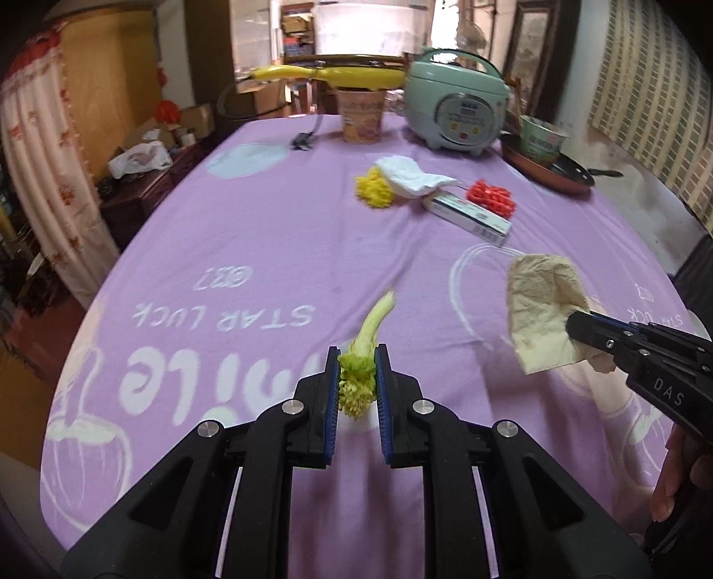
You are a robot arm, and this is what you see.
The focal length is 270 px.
| nearer the camera, the surface at x=360, y=91 or the surface at x=193, y=378 | The surface at x=193, y=378 |
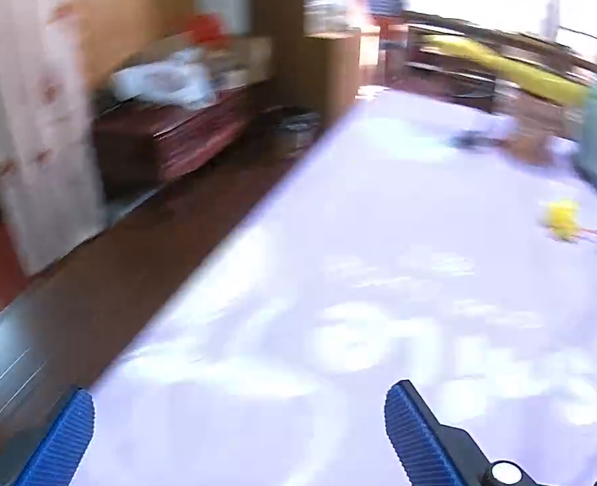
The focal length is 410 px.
| nearer the camera, the surface at x=437, y=143 or the surface at x=545, y=381 | The surface at x=545, y=381 |
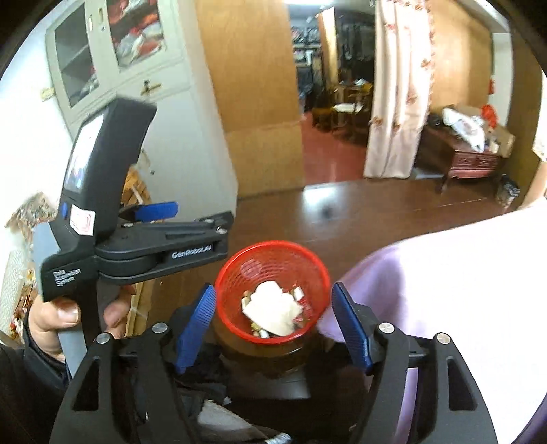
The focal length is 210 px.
| nearer the camera, the surface at x=239, y=194 or the surface at x=171, y=69 | The surface at x=171, y=69 |
